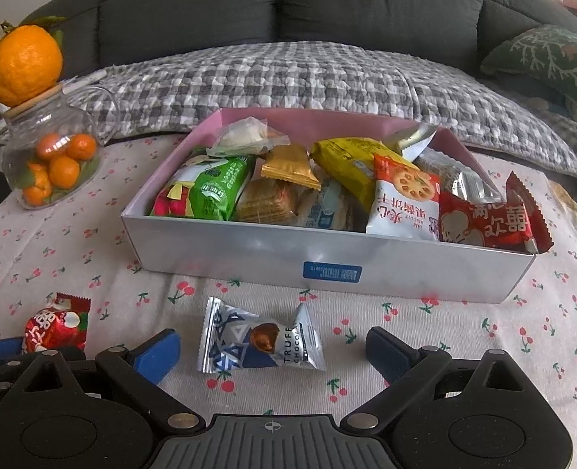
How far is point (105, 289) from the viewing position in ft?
0.594

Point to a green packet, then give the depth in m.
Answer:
[212,188], 0.181 m

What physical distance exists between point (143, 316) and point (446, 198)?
20.3 centimetres

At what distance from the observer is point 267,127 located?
213 millimetres

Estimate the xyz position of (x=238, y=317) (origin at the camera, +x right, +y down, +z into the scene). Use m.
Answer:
(-0.024, 0.040, 0.142)

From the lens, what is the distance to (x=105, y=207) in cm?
25.8

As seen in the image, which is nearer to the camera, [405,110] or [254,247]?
[254,247]

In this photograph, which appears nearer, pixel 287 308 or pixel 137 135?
pixel 287 308

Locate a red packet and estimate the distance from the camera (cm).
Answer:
(485, 220), 15.0 cm

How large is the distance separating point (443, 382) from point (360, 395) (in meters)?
0.062

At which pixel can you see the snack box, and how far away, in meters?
(314, 257), 0.158 meters

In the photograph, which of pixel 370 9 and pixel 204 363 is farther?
pixel 370 9

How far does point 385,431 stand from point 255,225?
115 millimetres

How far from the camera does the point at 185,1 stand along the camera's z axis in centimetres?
64.6

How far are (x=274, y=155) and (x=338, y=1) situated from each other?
68.9 centimetres

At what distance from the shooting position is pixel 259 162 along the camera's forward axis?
0.782ft

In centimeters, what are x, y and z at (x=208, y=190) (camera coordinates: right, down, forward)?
(-4.8, -2.7, 17.9)

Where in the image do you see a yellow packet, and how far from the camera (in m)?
[347, 163], 0.206 m

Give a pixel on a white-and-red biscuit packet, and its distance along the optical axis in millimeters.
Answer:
(403, 200), 169 millimeters

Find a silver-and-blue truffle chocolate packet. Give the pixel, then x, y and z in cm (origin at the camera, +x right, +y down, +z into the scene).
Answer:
(261, 336), at (-1.2, 4.6, 13.3)

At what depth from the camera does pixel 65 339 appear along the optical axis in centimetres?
12.9

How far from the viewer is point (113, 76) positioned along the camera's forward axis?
60.6 cm

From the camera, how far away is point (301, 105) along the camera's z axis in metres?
0.323
